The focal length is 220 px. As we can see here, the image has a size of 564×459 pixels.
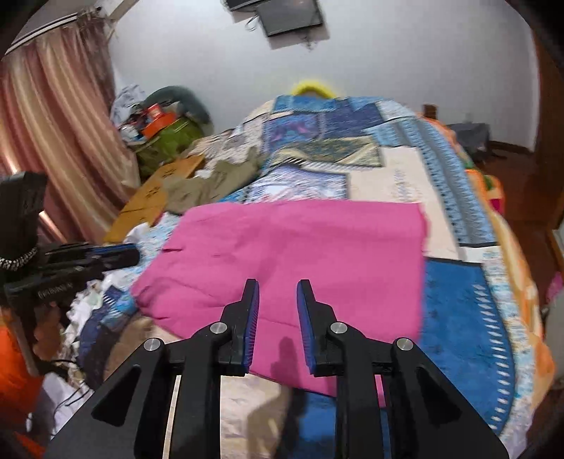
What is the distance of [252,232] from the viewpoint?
28.0cm

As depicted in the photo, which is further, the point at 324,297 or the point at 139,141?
the point at 139,141

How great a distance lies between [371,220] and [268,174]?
221 millimetres

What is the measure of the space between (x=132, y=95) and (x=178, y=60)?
0.596 metres

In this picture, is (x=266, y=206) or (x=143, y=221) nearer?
(x=266, y=206)

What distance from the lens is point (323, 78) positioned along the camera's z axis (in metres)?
1.197

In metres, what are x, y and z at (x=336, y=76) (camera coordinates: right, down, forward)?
(0.418, -1.072, 1.158)

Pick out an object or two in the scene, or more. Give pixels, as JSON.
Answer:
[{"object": "curtain", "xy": [53, 141]}]

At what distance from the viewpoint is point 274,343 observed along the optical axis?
166 millimetres

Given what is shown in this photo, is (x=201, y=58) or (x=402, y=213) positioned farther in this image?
(x=201, y=58)

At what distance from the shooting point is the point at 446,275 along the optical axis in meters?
0.196

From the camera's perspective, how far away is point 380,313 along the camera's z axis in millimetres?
177

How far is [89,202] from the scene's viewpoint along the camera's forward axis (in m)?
1.155

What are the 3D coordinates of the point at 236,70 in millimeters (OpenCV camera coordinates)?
(-289, -1199, 1252)

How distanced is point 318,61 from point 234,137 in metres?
0.971

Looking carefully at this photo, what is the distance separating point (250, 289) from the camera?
0.343ft

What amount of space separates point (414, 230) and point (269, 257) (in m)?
0.184

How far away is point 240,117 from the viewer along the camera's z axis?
1.561 m
